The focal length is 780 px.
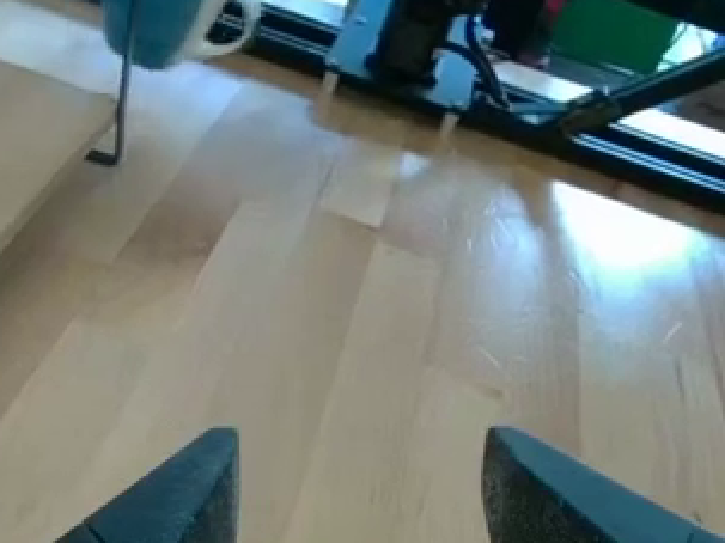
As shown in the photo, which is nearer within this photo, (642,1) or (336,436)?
(336,436)

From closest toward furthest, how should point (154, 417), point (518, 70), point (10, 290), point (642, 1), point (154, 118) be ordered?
point (154, 417), point (10, 290), point (154, 118), point (518, 70), point (642, 1)

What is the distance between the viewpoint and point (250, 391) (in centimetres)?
39.6

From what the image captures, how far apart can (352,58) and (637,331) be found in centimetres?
32.5

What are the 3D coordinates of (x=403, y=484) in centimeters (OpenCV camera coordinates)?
(1.9, 10.5, 37.9)

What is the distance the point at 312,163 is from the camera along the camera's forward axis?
0.582 m

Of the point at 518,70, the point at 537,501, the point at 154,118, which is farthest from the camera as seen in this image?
the point at 518,70

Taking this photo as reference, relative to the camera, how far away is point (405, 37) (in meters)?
0.662

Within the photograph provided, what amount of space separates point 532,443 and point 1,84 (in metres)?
0.457

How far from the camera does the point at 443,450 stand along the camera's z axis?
1.325 ft

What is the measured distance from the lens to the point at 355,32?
2.283ft

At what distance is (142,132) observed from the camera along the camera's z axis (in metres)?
0.549

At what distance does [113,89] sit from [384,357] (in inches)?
12.14

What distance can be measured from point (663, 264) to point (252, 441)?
1.260 feet

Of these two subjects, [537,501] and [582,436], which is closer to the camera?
[537,501]

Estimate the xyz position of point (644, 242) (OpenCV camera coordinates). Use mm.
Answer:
(219, -21, 634)

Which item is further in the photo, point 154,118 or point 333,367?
point 154,118

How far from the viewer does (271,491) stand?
352 millimetres

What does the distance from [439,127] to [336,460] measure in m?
0.382

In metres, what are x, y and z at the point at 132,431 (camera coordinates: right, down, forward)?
(-0.109, 0.076, 0.354)

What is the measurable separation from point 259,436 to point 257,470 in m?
0.020

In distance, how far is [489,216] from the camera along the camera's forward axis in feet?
1.951

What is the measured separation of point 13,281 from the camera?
40.5 centimetres
